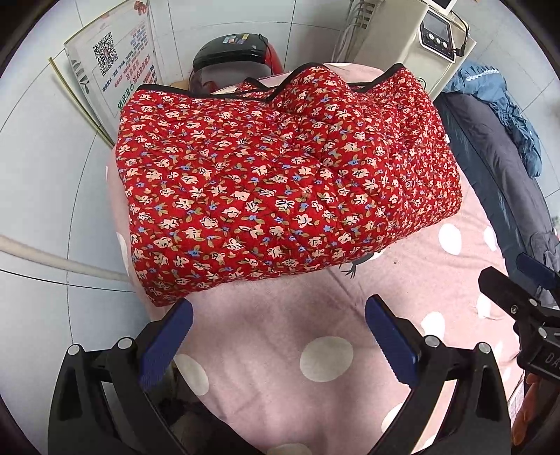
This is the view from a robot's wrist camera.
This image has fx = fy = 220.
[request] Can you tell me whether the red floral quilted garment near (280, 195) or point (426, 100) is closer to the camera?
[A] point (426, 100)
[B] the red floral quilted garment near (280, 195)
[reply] B
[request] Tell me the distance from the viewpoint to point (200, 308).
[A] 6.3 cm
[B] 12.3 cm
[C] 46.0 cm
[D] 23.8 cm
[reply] D
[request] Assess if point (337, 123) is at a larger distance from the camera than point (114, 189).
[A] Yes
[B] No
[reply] B
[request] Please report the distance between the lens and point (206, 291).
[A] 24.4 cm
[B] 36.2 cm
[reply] A
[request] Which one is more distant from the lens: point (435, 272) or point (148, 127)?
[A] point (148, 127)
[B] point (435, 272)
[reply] B
